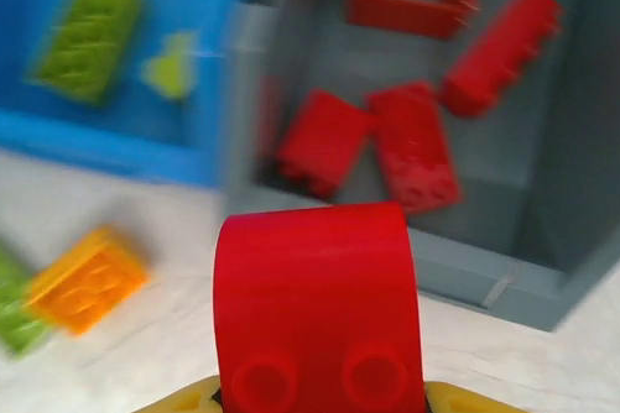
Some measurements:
Q: How long is the orange brick physically?
A: Around 5.1 cm
Q: Could you estimate how far the dark grey container is from the camera?
A: Around 20.6 cm
Q: How far should the jaws open to grab the orange brick?
A: Around 3.5 cm
Q: distance from the green lego located at 77,68 to the dark grey container located at 585,152?
A: Around 24.2 cm
Q: please estimate depth for the green lego located at 77,68
A: Around 24.1 cm
